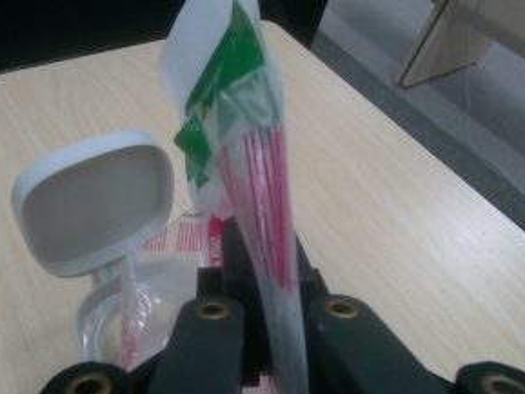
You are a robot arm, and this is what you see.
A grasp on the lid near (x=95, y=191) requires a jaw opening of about 7.3 cm.
